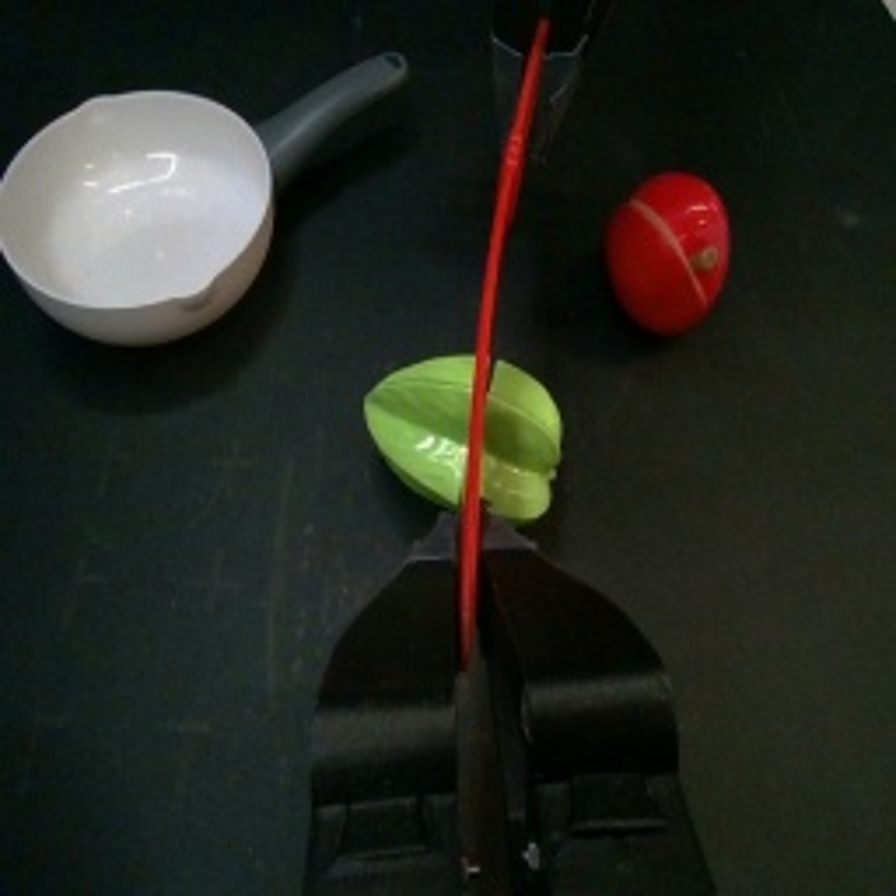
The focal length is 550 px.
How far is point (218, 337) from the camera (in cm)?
25.3
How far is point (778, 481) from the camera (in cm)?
23.4
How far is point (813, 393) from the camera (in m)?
0.254
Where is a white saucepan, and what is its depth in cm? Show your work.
Position in the image: (134, 215)
Endpoints: (195, 96), (226, 311)
Span in the image = sqrt((226 - 195)**2 + (311 - 96)**2) = 217 px
Physical span ~ 9.8 cm
Distance from the camera = focal length * physical span / span in the image = 550 * 9.8 / 217 = 24.8 cm
